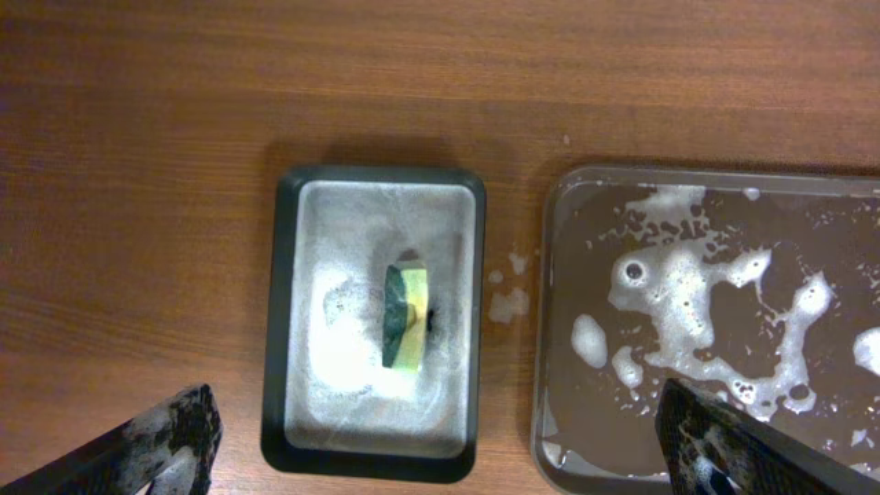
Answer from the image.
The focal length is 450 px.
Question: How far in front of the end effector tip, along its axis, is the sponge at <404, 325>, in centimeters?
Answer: 24

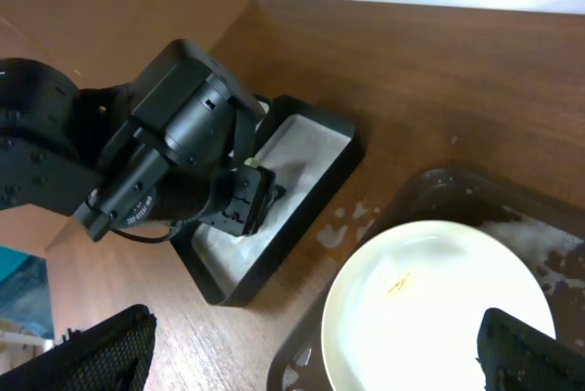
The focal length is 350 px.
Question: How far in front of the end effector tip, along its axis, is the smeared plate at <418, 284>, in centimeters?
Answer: 19

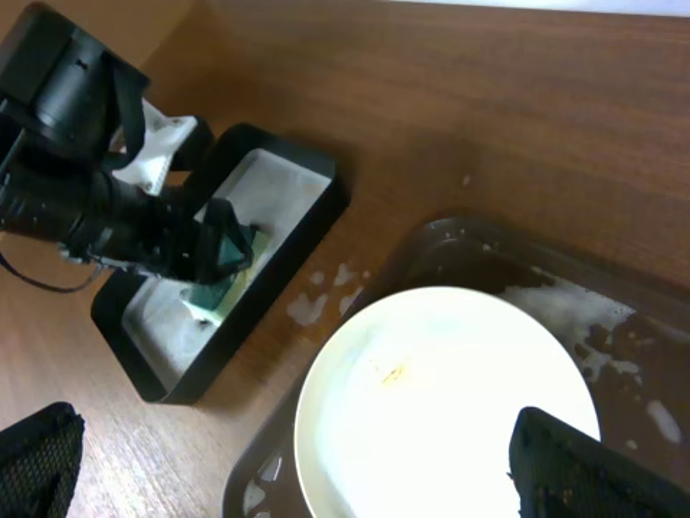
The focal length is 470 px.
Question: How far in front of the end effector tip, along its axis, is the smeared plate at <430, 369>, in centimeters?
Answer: 19

